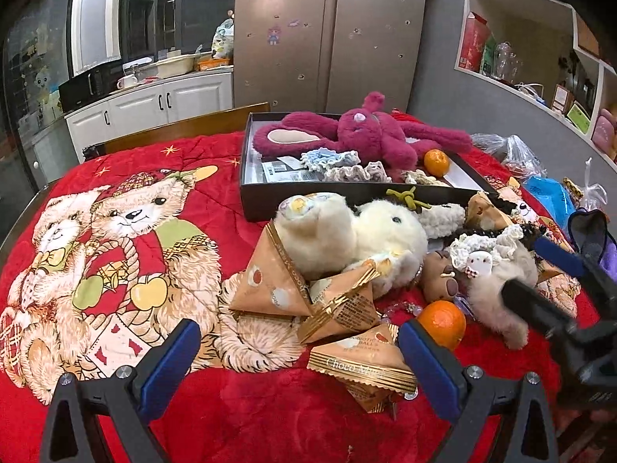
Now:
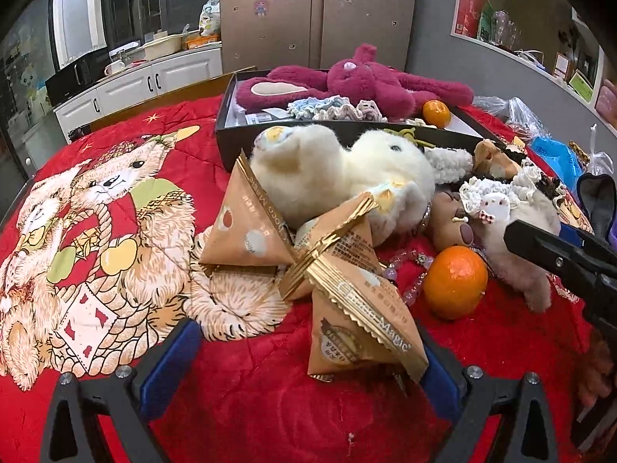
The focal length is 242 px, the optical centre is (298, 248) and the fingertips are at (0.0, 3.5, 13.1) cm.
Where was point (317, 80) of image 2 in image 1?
[328, 128]
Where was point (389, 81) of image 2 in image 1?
[395, 135]
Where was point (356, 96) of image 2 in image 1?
[365, 148]
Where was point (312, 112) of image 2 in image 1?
[324, 167]
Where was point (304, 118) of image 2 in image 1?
[317, 173]
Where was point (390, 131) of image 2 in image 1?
[393, 193]
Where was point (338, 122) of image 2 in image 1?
[348, 183]
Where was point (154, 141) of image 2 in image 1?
[174, 178]
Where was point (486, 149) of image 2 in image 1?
[477, 205]
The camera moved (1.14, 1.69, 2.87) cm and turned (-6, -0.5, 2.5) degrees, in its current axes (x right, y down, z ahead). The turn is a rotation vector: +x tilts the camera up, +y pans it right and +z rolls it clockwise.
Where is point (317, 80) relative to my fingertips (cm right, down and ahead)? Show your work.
Same point in image 1: (328, 128)
Lens distortion: too large to triangulate
Depth by eye ≈ 24.5 cm
Right of the camera ≈ 2.3 cm
Down from the camera ≈ -20.6 cm
From the fingertips = (right, down, depth) − fingertips = (2.3, -20.6, 24.5) − (0.0, 3.5, 13.1) = (2.3, -24.1, 11.4) cm
Would closing now pinch that exact spot? no
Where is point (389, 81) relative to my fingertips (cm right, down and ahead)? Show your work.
Same point in image 1: (395, 135)
Lens distortion: too large to triangulate
Depth by eye ≈ 21.5 cm
Right of the camera ≈ 10.5 cm
Down from the camera ≈ -19.1 cm
From the fingertips = (right, down, depth) − fingertips = (10.5, -19.1, 21.5) − (0.0, 3.5, 13.1) = (10.5, -22.6, 8.4) cm
Would closing now pinch that exact spot? no
